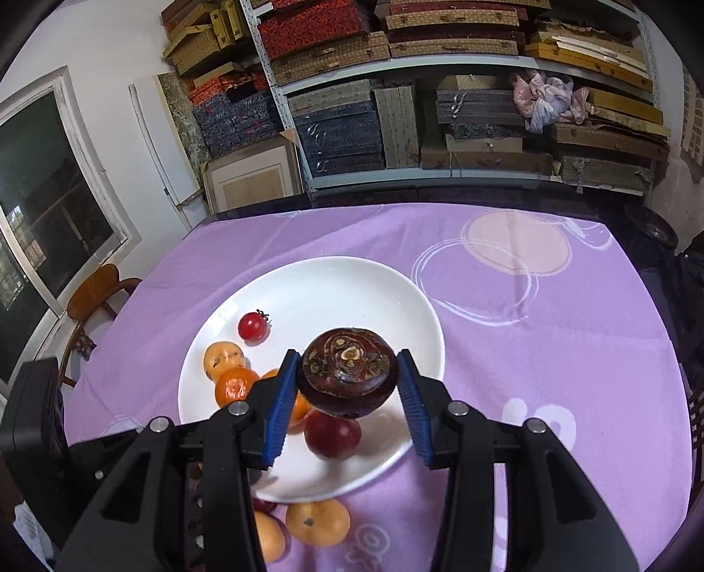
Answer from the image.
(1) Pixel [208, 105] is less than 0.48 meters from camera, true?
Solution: Nope.
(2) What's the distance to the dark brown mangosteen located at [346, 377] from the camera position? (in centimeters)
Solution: Around 10.0 centimeters.
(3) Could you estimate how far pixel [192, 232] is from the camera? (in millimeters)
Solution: I'd say 631 millimeters.
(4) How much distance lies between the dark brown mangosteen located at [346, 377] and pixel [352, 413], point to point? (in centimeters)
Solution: My estimate is 1.6 centimeters.
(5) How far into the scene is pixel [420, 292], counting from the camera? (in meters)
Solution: Looks like 0.240 meters.
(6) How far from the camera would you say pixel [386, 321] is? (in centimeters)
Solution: I'd say 26.0 centimeters.
